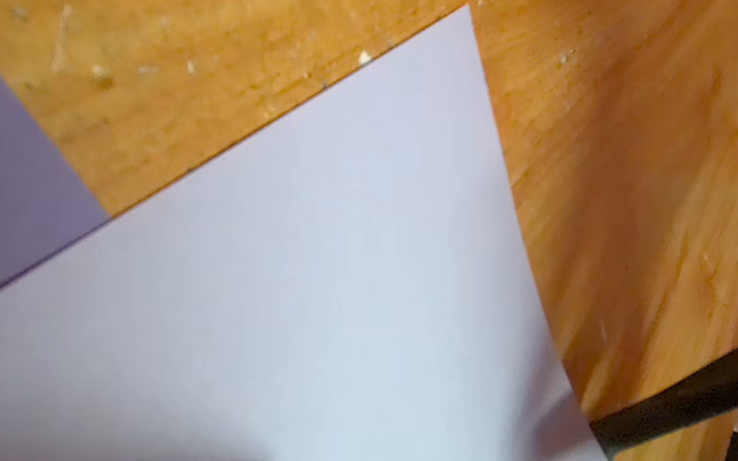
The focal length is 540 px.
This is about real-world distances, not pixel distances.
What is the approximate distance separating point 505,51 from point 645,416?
123mm

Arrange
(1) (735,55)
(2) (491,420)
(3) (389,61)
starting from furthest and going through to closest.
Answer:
(1) (735,55) → (2) (491,420) → (3) (389,61)

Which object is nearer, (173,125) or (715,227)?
(173,125)

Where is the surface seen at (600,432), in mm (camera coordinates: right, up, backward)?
(79, -67, -209)

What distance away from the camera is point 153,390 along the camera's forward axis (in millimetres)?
78

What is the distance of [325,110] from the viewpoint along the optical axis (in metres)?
0.106

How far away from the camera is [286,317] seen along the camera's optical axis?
99 millimetres

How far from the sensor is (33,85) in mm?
64

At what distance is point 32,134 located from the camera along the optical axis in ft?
0.210

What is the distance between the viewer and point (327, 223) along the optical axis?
4.22 inches

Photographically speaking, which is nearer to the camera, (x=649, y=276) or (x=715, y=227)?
(x=649, y=276)

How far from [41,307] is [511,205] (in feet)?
0.426

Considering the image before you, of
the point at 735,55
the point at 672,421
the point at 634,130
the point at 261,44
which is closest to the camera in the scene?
the point at 261,44

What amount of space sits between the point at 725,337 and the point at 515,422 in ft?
0.871

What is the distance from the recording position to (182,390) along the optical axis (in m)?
0.082

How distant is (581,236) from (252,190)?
0.475 ft

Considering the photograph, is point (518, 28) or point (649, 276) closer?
point (518, 28)

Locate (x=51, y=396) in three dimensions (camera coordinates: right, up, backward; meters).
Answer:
(-0.043, -0.021, -0.066)

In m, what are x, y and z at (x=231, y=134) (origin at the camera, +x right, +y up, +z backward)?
(-0.024, 0.015, -0.089)

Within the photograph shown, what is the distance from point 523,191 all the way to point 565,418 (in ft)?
0.252

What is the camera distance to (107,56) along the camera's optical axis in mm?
72

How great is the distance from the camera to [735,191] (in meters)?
0.388
